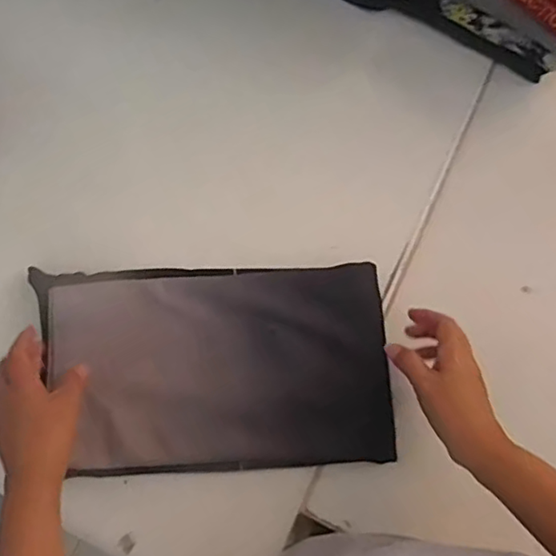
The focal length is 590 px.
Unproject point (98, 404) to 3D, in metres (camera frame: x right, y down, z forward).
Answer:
(-0.162, 0.110, 0.519)

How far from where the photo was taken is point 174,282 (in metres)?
0.560

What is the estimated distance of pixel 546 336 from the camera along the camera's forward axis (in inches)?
28.73

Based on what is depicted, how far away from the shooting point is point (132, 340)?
1.757 feet

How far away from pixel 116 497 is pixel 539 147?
0.580 metres

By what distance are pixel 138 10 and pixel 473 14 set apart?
38.7 centimetres

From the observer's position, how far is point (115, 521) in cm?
53.3

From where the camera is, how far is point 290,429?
54.9cm

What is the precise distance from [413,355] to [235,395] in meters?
0.158

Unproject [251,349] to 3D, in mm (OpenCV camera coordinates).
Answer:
(-27, 64, 546)

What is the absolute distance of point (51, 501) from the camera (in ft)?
1.347

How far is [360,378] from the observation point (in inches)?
22.33

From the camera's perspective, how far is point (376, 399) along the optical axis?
0.571 meters

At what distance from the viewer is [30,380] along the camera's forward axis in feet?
1.532

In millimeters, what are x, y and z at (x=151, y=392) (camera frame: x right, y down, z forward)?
(-117, 102, 532)
